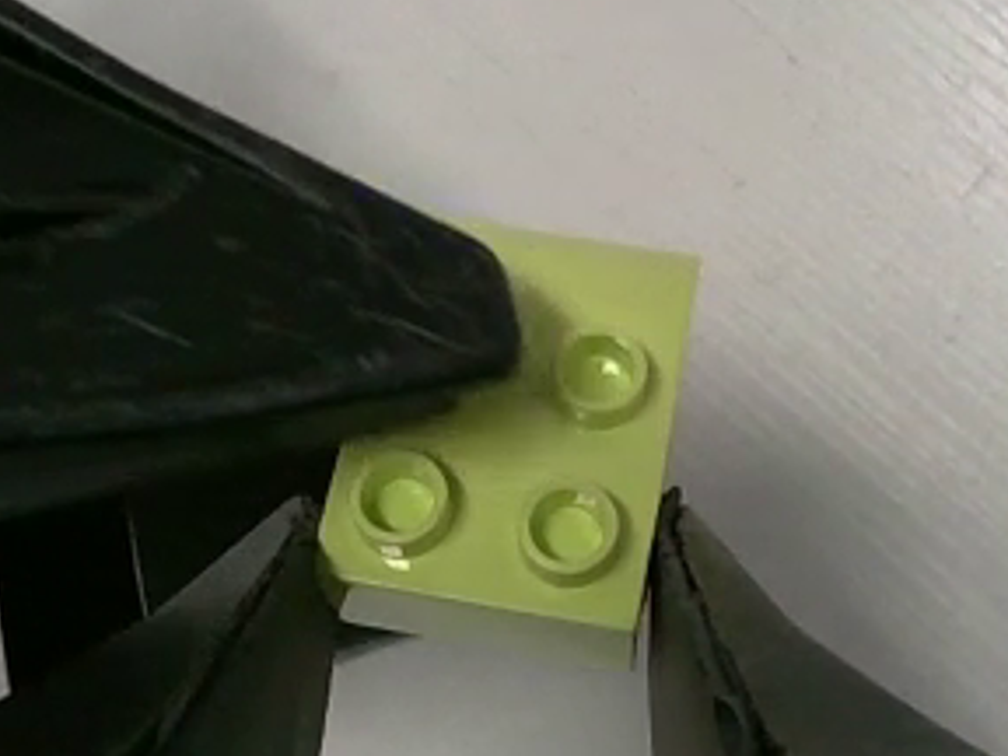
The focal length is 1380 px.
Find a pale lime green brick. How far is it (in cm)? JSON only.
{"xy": [498, 519], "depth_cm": 13.1}
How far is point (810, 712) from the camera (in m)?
0.090
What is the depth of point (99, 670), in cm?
9.7
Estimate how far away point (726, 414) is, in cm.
26.4
